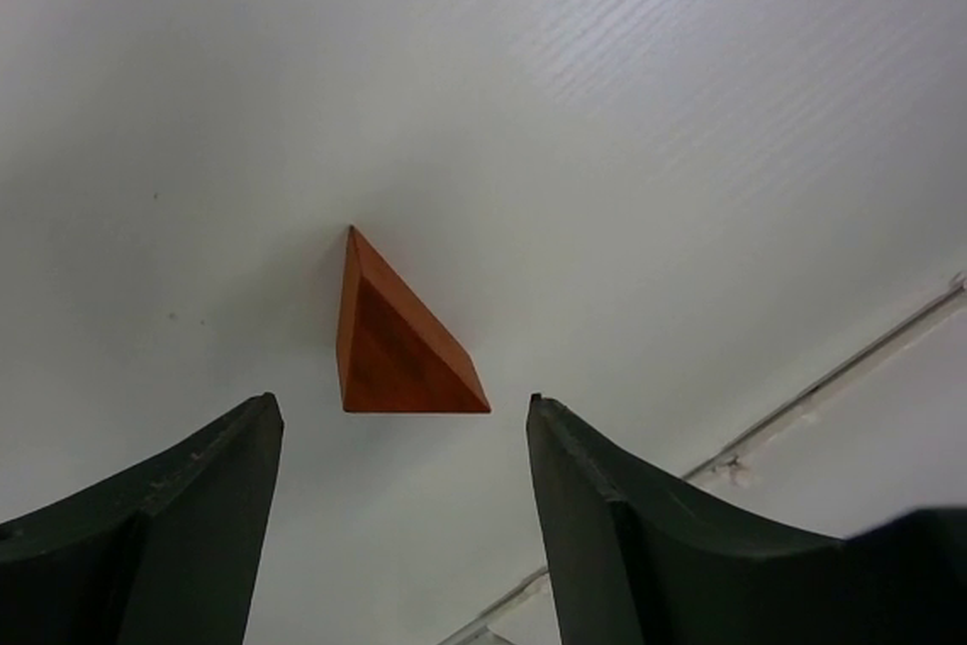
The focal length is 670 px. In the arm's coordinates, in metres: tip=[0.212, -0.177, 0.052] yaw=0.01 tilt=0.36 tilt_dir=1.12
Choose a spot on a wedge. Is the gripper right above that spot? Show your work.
Wedge: pixel (394, 335)
Going straight down, the gripper lands at: (387, 353)
Offset right in the picture: about 0.002 m
Offset up in the picture: about 0.005 m
Picture right, in the arm's axes = (cos(yaw), sin(yaw)) = (cos(0.01), sin(0.01)) = (1.000, 0.010)
Picture up, in the arm's axes = (-sin(yaw), cos(yaw)) = (-0.010, 1.000)
Move = offset right * picture right + offset up * picture up = 0.002 * (1.000, 0.010) + 0.005 * (-0.010, 1.000) = (0.002, 0.005) m
Target = tip + move = (0.212, -0.177) + (0.002, 0.005) = (0.214, -0.172) m
Distance to move = sqrt(0.002^2 + 0.005^2) = 0.005 m
Lined up (within 0.02 m)? 0.005 < 0.02, so yes
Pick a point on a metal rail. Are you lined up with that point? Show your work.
Metal rail: pixel (832, 382)
Going straight down, the gripper lands at: (387, 353)
Offset right in the picture: about 0.167 m
Offset up in the picture: about -0.053 m
Picture right, in the arm's axes = (cos(yaw), sin(yaw)) = (cos(0.01), sin(0.01)) = (1.000, 0.010)
Picture up, in the arm's axes = (-sin(yaw), cos(yaw)) = (-0.010, 1.000)
Move = offset right * picture right + offset up * picture up = 0.167 * (1.000, 0.010) + (-0.053) * (-0.010, 1.000) = (0.168, -0.051) m
Target = tip + move = (0.212, -0.177) + (0.168, -0.051) = (0.380, -0.228) m
Distance to move = sqrt(0.168^2 + (-0.051)^2) = 0.176 m
Lined up (within 0.02 m)? 0.176 >= 0.02, so no
